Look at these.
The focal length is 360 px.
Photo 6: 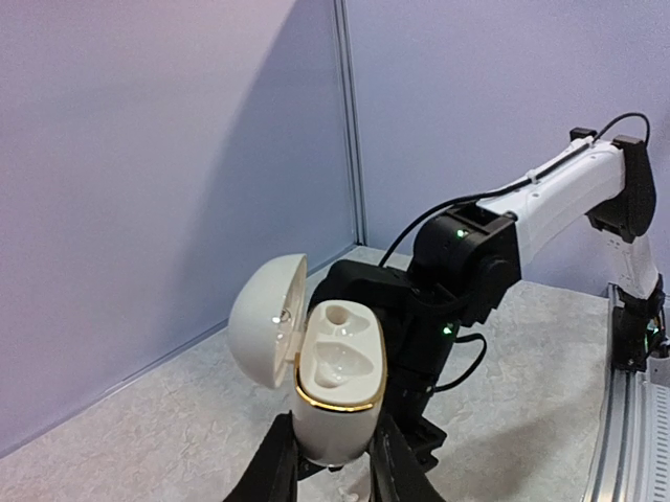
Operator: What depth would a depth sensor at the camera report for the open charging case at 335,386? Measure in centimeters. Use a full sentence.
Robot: The z-distance from the camera to the open charging case at 335,386 is 7.8 cm.
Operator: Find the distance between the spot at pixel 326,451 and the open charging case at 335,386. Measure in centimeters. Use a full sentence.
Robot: The Euclidean distance from the spot at pixel 326,451 to the open charging case at 335,386 measures 1.9 cm.
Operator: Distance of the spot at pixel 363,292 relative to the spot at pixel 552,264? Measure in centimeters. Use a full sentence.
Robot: Between the spot at pixel 552,264 and the spot at pixel 363,292, the distance is 73.7 cm.
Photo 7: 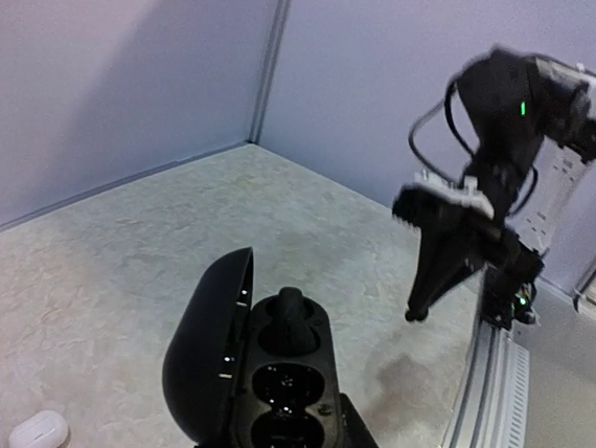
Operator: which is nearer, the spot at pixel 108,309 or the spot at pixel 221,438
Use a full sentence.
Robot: In this photo, of the spot at pixel 108,309 and the spot at pixel 221,438, the one closer to the camera is the spot at pixel 221,438.
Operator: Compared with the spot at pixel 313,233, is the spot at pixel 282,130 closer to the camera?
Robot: no
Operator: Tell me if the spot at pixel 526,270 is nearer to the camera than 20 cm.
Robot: no
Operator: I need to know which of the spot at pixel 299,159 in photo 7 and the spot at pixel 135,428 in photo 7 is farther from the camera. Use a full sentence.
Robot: Of the spot at pixel 299,159 in photo 7 and the spot at pixel 135,428 in photo 7, the one farther from the camera is the spot at pixel 299,159 in photo 7.
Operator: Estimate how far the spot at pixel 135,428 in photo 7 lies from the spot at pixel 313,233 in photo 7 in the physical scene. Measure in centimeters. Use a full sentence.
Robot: Measured in 3D, the distance from the spot at pixel 313,233 in photo 7 to the spot at pixel 135,428 in photo 7 is 47.4 cm.
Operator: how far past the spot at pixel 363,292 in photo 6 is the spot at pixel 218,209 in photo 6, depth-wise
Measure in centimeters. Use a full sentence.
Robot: The camera's distance to the spot at pixel 218,209 in photo 6 is greater than its distance to the spot at pixel 363,292 in photo 6 by 46.9 cm.
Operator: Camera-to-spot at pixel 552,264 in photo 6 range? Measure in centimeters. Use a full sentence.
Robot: The estimated depth of the spot at pixel 552,264 in photo 6 from the camera is 76.4 cm.
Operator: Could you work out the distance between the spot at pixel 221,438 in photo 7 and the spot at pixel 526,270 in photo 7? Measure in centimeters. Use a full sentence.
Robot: Measured point to point, the spot at pixel 221,438 in photo 7 and the spot at pixel 526,270 in photo 7 are 66.2 cm apart.
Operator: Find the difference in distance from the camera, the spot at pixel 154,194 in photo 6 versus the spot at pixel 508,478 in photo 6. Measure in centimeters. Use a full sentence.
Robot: Subtracting the depth of the spot at pixel 508,478 in photo 6 from that of the spot at pixel 154,194 in photo 6 gives 25.7 cm.
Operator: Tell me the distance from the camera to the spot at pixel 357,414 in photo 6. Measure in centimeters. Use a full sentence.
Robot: The range from the camera to the spot at pixel 357,414 in photo 6 is 7.3 cm.
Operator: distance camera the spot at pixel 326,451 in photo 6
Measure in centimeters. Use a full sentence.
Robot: The spot at pixel 326,451 in photo 6 has a depth from the camera of 7.9 cm.
